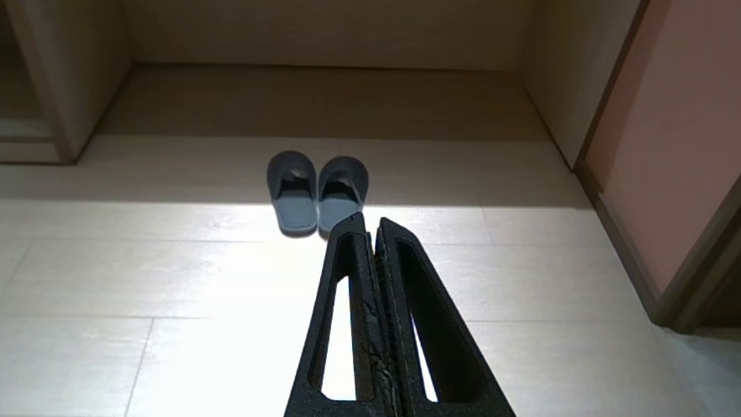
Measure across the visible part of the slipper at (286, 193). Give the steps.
Physical size ≈ 9.4 cm
Endpoints: (270, 194), (313, 192)
Size in the image = sqrt((313 - 270)^2 + (194 - 192)^2) = 43 px
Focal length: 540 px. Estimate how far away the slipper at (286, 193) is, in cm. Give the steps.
Distance = focal length * physical size / size in the image = 540 * 9.4 / 43 = 118.0 cm
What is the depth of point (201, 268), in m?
1.041
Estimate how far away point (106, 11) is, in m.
1.419
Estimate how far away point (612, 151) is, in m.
1.128
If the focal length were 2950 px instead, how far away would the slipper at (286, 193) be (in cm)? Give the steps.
Distance = focal length * physical size / size in the image = 2950 * 9.4 / 43 = 644.9 cm
